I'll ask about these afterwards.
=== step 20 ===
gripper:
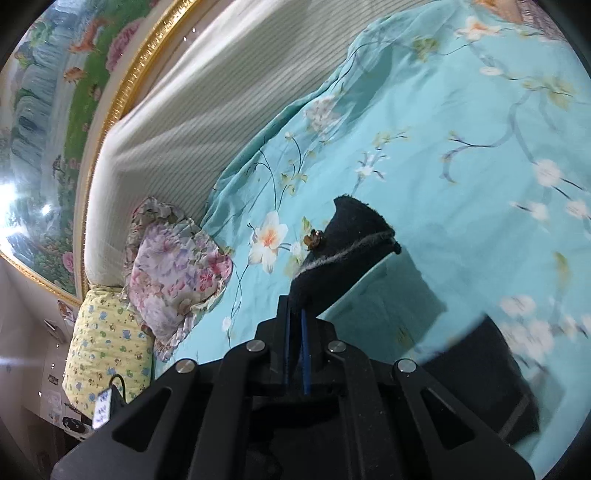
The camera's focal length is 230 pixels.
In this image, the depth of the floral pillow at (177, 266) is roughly 45.6 cm.
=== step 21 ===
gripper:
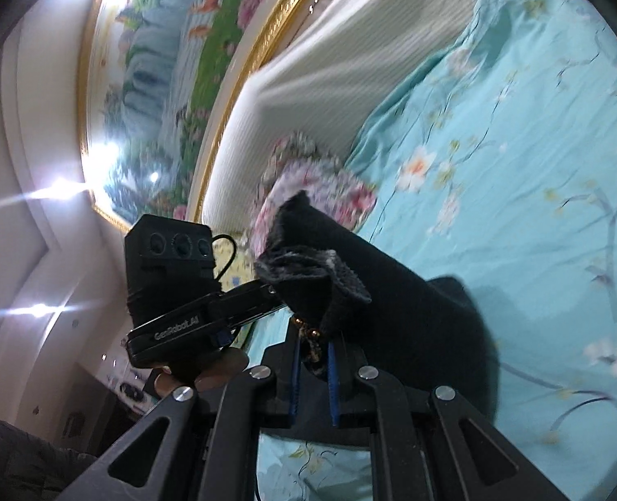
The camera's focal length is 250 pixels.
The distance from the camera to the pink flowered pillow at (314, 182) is 55.2 cm.
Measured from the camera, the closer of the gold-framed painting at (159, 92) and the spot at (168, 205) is the gold-framed painting at (159, 92).
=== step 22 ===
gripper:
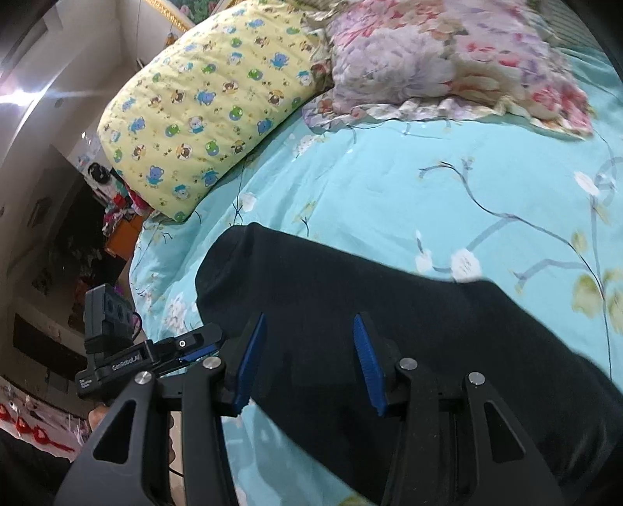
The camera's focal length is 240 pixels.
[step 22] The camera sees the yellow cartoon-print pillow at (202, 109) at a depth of 33.2 cm.
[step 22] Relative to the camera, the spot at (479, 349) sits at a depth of 10.1 cm.
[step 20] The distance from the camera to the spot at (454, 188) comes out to 16.1 cm.
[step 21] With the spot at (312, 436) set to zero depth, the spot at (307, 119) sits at 27.2 cm.
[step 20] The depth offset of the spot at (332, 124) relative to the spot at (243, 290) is -5.4 cm.
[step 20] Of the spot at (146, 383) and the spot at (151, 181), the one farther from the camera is the spot at (146, 383).
